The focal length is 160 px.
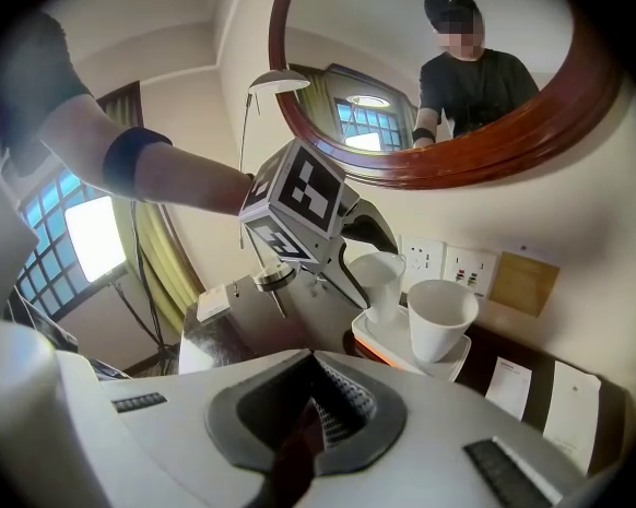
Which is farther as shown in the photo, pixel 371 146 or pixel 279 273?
pixel 279 273

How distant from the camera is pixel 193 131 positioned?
2.677ft

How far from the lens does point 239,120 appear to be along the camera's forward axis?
80.2 centimetres

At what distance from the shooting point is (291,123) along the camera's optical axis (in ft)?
1.430

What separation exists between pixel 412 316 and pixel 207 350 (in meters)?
0.453

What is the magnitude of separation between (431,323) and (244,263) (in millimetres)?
1255

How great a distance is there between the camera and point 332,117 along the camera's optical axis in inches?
13.18

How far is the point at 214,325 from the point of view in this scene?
411 millimetres

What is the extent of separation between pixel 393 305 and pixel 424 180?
0.675 feet

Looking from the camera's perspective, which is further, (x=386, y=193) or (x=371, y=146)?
(x=386, y=193)

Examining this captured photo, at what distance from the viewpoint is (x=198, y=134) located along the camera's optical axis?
839mm

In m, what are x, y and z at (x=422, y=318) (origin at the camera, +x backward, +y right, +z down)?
(-0.150, 0.111, 0.067)

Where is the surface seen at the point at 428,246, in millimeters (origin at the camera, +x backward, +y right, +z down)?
(-287, 216, -17)

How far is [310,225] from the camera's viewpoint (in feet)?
0.414

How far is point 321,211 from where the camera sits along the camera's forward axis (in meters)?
0.132

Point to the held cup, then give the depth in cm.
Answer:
(380,275), 23.0 cm

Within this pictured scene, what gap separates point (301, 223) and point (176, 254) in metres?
1.237
